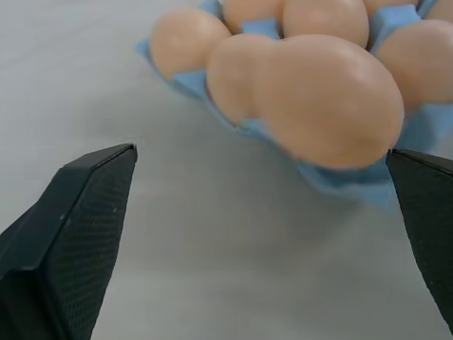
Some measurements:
### If I'm looking through this camera, how far away is the egg @ [330, 103] (cm)? Reply in plain English.
About 10.6 centimeters from the camera.

### Tell me the width of the egg @ [330, 103] in the real world. Measure in cm. Reply in plain English.
About 4.6 centimeters.

